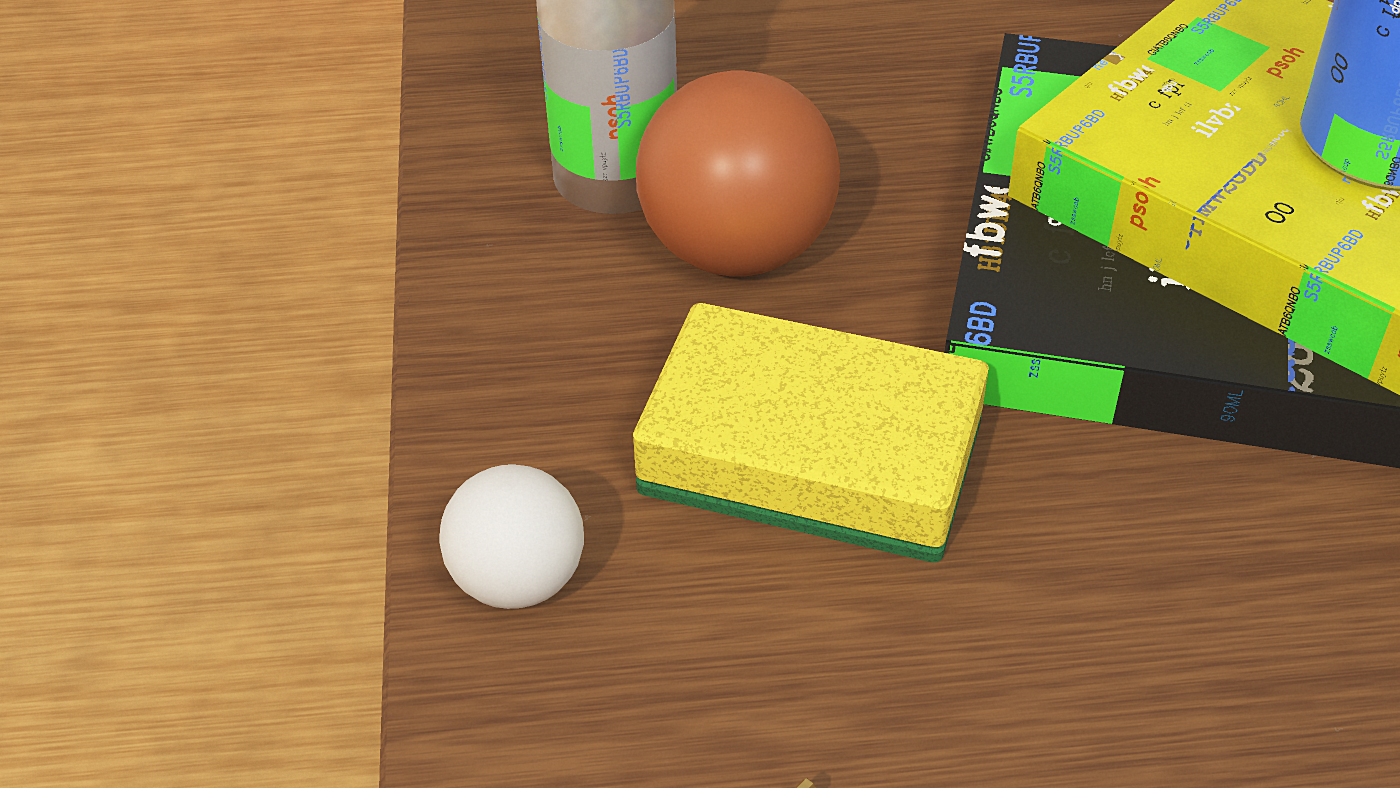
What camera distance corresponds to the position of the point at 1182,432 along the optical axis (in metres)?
0.531

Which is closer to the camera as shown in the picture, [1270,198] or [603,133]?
[1270,198]

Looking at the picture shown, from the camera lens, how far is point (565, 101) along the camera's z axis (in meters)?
0.580

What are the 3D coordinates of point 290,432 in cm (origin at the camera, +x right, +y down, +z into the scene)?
(-38.8, 3.6, 165.0)

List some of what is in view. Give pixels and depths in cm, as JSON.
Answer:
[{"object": "ball", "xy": [737, 173], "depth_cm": 53.7}]

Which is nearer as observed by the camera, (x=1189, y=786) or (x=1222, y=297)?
(x=1189, y=786)

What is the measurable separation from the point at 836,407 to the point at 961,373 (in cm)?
4.0

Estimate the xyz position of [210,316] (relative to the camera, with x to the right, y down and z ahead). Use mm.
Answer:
(-495, -78, 1763)

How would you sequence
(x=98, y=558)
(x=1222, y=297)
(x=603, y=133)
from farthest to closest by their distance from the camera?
(x=98, y=558) > (x=603, y=133) > (x=1222, y=297)

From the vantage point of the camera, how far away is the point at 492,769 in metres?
0.455

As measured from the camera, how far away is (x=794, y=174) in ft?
1.777

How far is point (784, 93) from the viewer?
0.550 metres

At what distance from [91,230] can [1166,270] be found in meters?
1.542

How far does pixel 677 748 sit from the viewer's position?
45.8 centimetres

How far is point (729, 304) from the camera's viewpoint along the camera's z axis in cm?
57.6

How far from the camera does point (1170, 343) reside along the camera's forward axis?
0.525 m

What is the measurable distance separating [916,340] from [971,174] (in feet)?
0.289

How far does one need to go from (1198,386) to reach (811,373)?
0.115 meters
